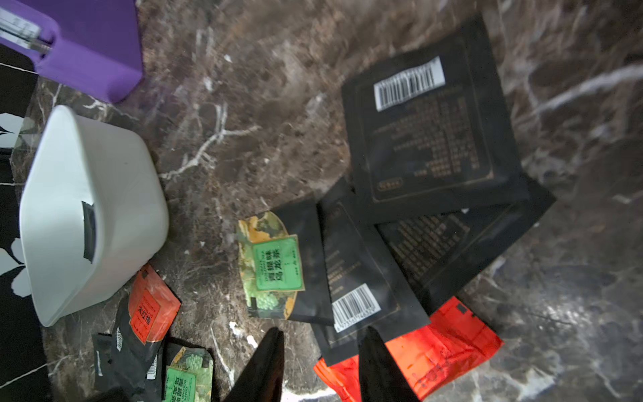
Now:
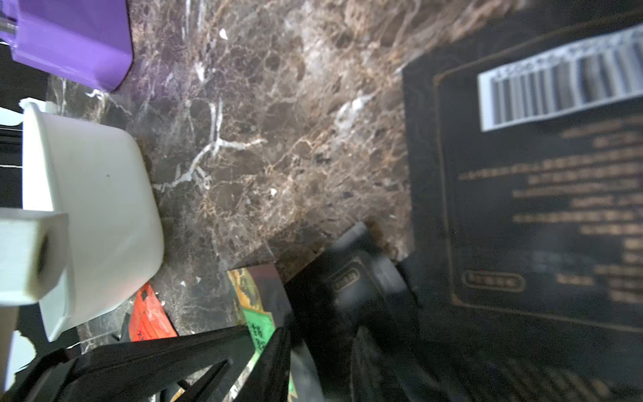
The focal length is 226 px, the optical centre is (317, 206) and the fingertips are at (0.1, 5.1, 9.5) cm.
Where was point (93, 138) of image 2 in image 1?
[113, 134]
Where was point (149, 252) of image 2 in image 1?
[159, 226]
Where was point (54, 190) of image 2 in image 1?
[89, 169]
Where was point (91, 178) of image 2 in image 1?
[115, 164]
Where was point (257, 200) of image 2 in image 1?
[254, 168]
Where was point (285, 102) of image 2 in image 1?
[274, 101]
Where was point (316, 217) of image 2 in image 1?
[296, 171]
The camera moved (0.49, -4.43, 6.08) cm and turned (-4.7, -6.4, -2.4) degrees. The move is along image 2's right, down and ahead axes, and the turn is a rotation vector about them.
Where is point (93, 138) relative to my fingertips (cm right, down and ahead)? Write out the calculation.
Same point in image 1: (113, 134)
Lens distortion: small
Corrected for the turn = (113, 134) rotated by (4.7, 6.4, 2.4) degrees = (153, 113)
Parallax in x = 153 - 93 = 60 px
Pixels from centre = 153 - 317 = -164 px
Depth = (focal length × move right - pixels from centre × move ahead) / parallax = (226 × 0.49 - (-164) × 6.08) / 60 = (110.74 - (-997.12)) / 60 = 1107.86 / 60 = 18.5 cm
Right of the camera ≈ -18.5 cm
Down from the camera ≈ -5.2 cm
Offset = (right, down, depth) - fingertips = (-18.5, -5.2, 18.5) - (0.1, 5.1, 9.5) = (-18.6, -10.3, 9.0) cm
If I closed now, would that point be between the fingertips? no
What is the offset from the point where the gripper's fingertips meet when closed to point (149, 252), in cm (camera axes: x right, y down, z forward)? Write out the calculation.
Same point in image 1: (159, 226)
Lens distortion: small
Corrected for the turn = (159, 226) rotated by (4.7, 6.4, 2.4) degrees = (194, 201)
Parallax in y = 201 - 252 = -51 px
Pixels from centre = 201 - 206 = -5 px
Depth = (focal length × move down - pixels from centre × move ahead) / parallax = (226 × (-4.43) - (-5) × 6.08) / (-51) = (-1001.18 - (-30.4)) / (-51) = -970.78 / (-51) = 19.0 cm
Right of the camera ≈ -14.2 cm
Down from the camera ≈ 3.7 cm
Offset = (right, down, depth) - fingertips = (-14.2, 3.7, 19.0) - (0.1, 5.1, 9.5) = (-14.3, -1.4, 9.5) cm
If I closed now, would that point be between the fingertips? no
